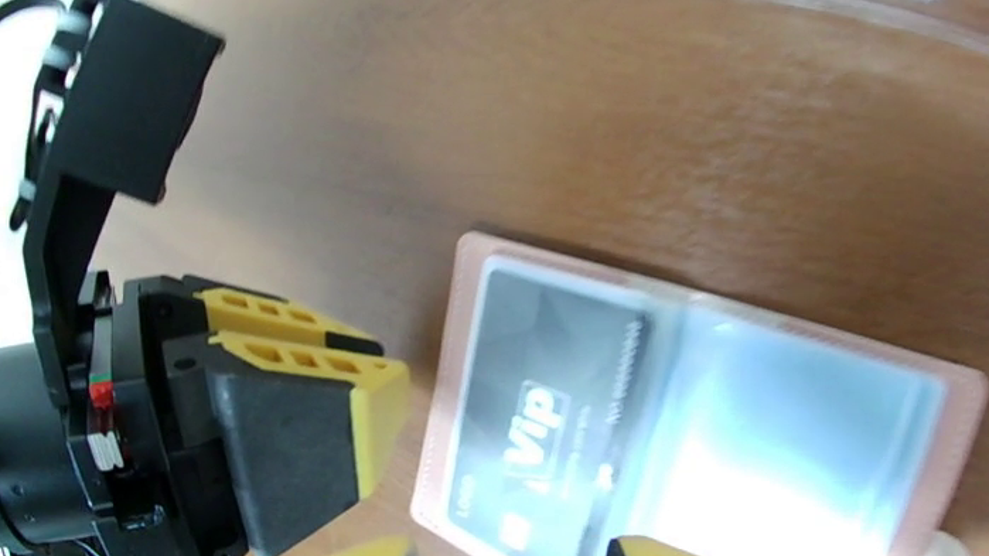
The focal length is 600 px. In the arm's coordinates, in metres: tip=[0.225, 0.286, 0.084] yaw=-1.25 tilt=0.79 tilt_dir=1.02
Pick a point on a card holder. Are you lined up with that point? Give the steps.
Card holder: pixel (611, 402)
Spot straight below the gripper: (689, 451)
Offset right in the image ≈ -0.021 m
Offset up in the image ≈ 0.014 m
Image right, in the arm's axes = (cos(yaw), sin(yaw)) = (cos(-1.25), sin(-1.25)) = (0.315, -0.949)
Image up, in the arm's axes = (-sin(yaw), cos(yaw)) = (0.949, 0.315)
Move = offset right · image right + offset up · image up = -0.021 · (0.315, -0.949) + 0.014 · (0.949, 0.315) = (0.007, 0.024) m
Target = tip + move = (0.225, 0.286) + (0.007, 0.024) = (0.232, 0.310) m
Distance to move = √(0.007² + 0.024²) = 0.025 m
Lined up (within 0.02 m)? 0.025 ≥ 0.02, so no
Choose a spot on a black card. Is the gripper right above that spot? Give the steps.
Black card: pixel (556, 357)
Spot straight below the gripper: (689, 451)
Offset right in the image ≈ -0.037 m
Offset up in the image ≈ 0.026 m
Image right, in the arm's axes = (cos(yaw), sin(yaw)) = (cos(-1.25), sin(-1.25)) = (0.315, -0.949)
Image up, in the arm's axes = (-sin(yaw), cos(yaw)) = (0.949, 0.315)
Move = offset right · image right + offset up · image up = -0.037 · (0.315, -0.949) + 0.026 · (0.949, 0.315) = (0.013, 0.043) m
Target = tip + move = (0.225, 0.286) + (0.013, 0.043) = (0.238, 0.329) m
Distance to move = √(0.013² + 0.043²) = 0.045 m
Lined up (within 0.02 m)? 0.045 ≥ 0.02, so no
